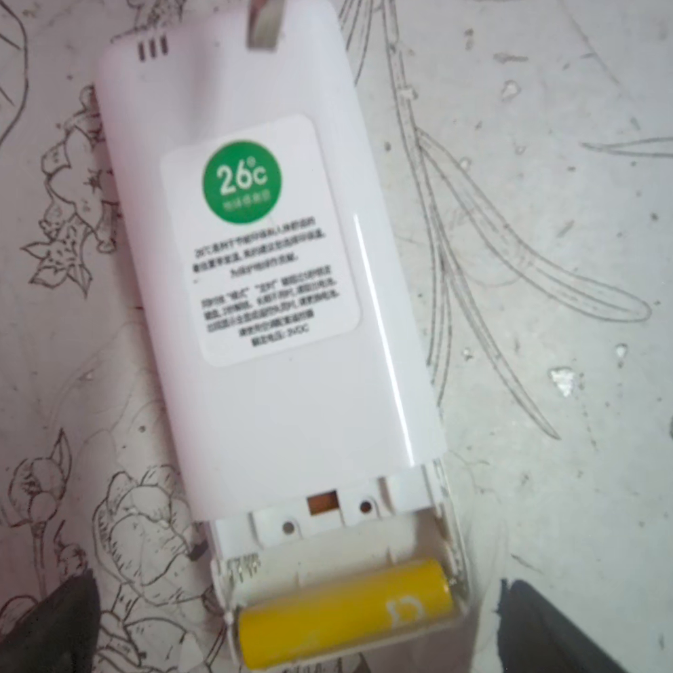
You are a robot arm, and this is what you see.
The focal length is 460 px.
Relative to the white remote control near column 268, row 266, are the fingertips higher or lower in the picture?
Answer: lower
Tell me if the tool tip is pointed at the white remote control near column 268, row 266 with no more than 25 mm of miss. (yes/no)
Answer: no
